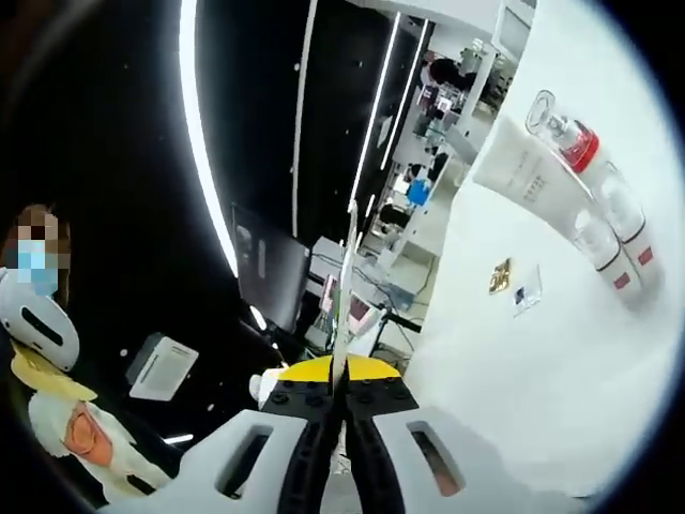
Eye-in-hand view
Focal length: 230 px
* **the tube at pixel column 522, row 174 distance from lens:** 12 cm
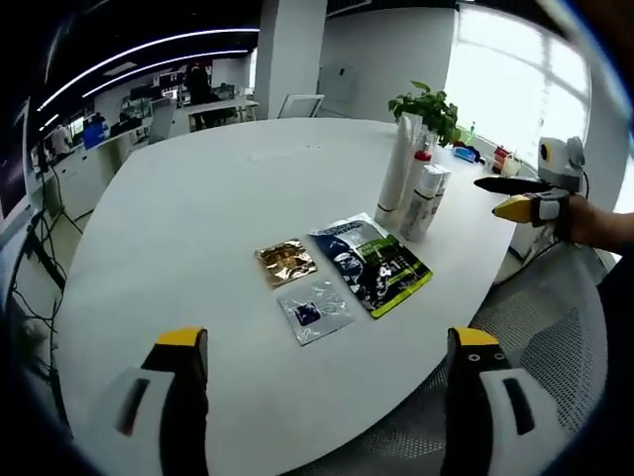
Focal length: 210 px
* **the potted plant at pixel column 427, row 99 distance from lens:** 73 cm
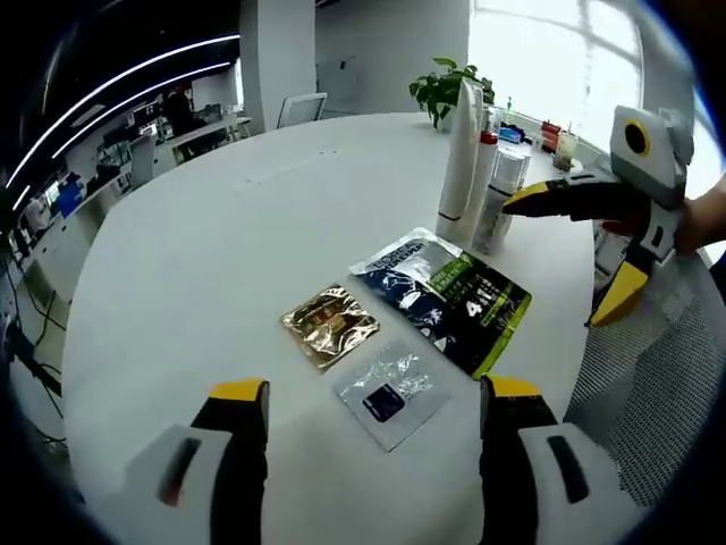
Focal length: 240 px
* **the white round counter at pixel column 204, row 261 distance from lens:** 25 cm
